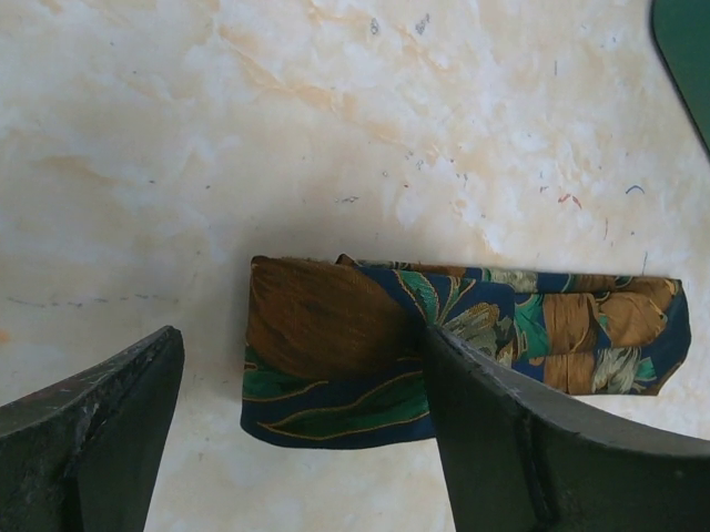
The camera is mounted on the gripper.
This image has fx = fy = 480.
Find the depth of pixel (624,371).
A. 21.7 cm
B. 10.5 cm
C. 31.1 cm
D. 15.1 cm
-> C
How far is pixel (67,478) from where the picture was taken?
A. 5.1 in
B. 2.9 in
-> B
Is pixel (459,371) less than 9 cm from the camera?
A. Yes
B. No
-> B
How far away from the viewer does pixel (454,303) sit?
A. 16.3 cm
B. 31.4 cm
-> A
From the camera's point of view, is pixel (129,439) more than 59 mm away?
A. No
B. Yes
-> B
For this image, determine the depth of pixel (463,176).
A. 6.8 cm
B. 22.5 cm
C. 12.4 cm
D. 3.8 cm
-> B
